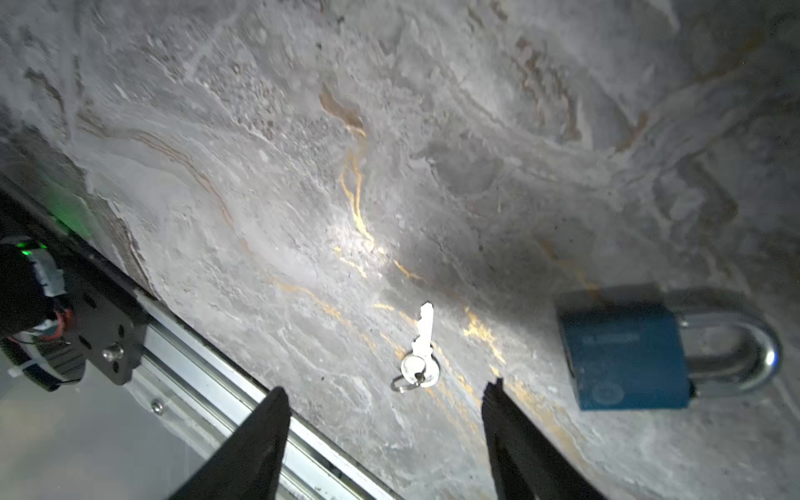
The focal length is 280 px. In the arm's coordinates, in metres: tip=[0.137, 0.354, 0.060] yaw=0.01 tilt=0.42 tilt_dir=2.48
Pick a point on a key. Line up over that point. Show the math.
Key: at (422, 346)
Spot straight below the gripper: (416, 328)
Gap right in the image: about 0.003 m
Gap up in the image: about -0.009 m
Image right, in the arm's axes = (cos(yaw), sin(yaw)) = (cos(0.01), sin(0.01)) = (1.000, 0.010)
Image up, in the arm's axes = (-sin(yaw), cos(yaw)) = (-0.010, 1.000)
Move = gap right * image right + gap up * image up = 0.003 * (1.000, 0.010) + (-0.009) * (-0.010, 1.000) = (0.003, -0.009) m
Goal = tip + move = (0.137, 0.354) + (0.003, -0.009) = (0.140, 0.345) m
Length of the move = sqrt(0.003^2 + (-0.009)^2) = 0.009 m
Already lined up (within 0.02 m)? 0.009 < 0.02, so yes
